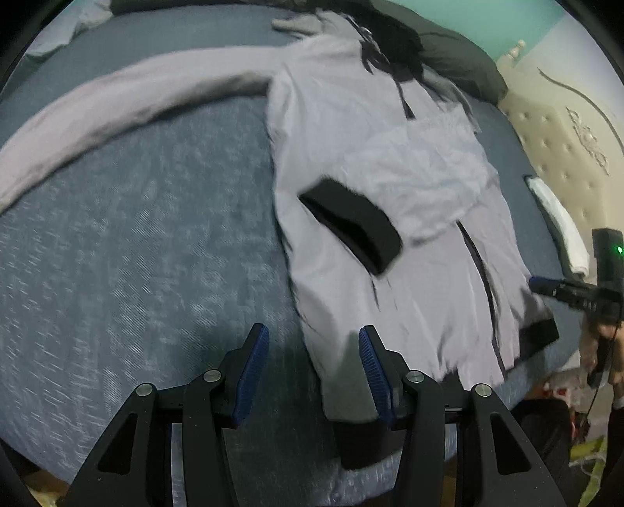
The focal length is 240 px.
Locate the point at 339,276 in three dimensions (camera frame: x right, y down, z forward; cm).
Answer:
(1.9, 0.3, 17.3)

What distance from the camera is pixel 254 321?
0.15 meters

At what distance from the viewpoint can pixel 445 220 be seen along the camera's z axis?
0.732 ft

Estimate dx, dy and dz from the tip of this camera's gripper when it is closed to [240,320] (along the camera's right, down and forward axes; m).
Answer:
(-0.046, -0.003, 0.019)

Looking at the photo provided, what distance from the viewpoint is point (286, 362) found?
151 millimetres

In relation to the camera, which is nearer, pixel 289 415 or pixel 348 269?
pixel 289 415

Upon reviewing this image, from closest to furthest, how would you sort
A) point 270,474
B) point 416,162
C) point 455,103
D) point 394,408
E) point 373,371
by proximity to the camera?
point 394,408, point 373,371, point 270,474, point 416,162, point 455,103

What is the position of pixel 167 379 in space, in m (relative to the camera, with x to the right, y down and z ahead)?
(-0.090, 0.067, 0.120)

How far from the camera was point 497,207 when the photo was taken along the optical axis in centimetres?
33.4

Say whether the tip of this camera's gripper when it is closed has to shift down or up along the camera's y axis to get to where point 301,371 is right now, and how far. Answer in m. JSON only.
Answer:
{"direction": "down", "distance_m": 0.031}

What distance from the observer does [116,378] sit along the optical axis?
0.11 meters

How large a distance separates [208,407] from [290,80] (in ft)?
0.98

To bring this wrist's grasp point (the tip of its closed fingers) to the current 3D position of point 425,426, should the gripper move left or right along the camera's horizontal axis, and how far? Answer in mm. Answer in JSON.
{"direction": "right", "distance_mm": 32}

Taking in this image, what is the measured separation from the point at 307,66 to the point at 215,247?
28.9cm

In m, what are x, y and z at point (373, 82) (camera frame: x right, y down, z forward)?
(0.101, -0.318, 0.307)

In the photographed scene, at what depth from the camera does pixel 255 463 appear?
119 millimetres

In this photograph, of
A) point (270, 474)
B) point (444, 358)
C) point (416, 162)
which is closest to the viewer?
point (270, 474)

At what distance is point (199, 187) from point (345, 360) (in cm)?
16.8

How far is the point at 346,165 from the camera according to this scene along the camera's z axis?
20.3 cm

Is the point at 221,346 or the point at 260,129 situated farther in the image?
the point at 260,129

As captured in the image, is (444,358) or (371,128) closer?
(444,358)

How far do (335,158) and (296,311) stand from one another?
0.490 ft

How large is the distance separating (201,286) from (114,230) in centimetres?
8.6

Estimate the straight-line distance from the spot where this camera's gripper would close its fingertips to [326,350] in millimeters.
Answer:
28

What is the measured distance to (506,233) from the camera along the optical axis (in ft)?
1.04

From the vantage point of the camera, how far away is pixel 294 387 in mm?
147

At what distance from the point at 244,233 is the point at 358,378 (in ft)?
0.42
